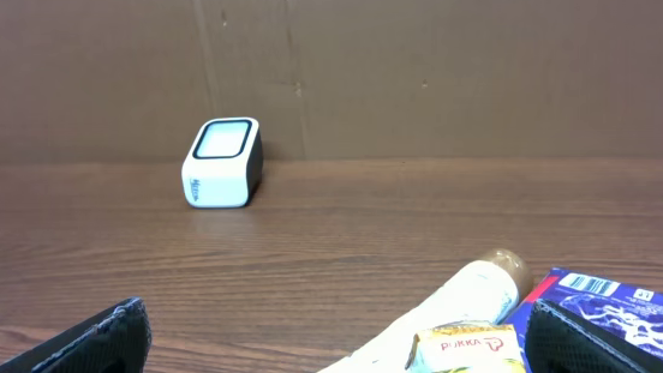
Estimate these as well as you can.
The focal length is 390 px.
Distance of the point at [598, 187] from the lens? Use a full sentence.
Along the camera's viewing axis, the point at [598, 187] is 49.4 cm out.

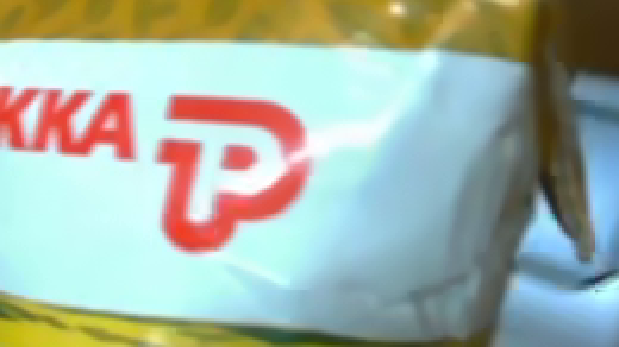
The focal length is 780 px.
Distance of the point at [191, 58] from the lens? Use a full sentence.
Along the camera's viewing axis, the point at [191, 58] is 5.5 cm out.

